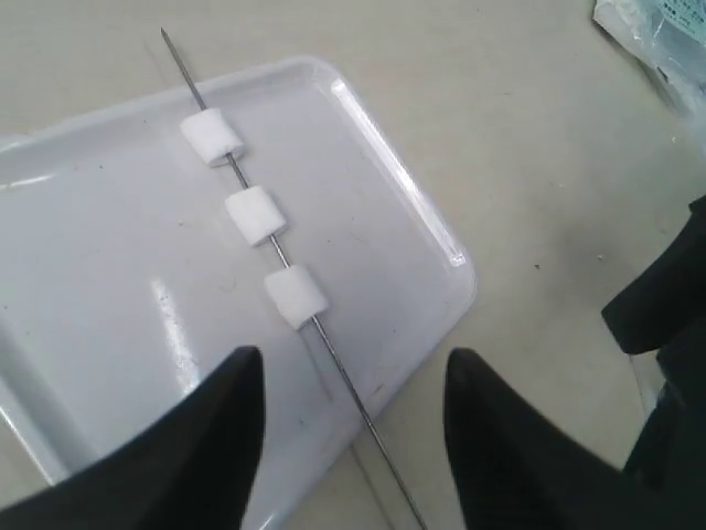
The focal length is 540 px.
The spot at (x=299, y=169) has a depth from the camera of 317 millimeters.
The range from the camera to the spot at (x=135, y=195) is 252 millimeters.
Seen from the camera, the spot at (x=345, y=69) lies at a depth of 383 millimeters.
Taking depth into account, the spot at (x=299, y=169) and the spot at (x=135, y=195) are 97 millimeters apart.
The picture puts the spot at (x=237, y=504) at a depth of 99 millimeters.
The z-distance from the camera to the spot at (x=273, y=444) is 244 millimeters.
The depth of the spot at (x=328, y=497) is 251 millimeters.
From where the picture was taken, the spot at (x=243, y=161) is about 296 millimeters away.
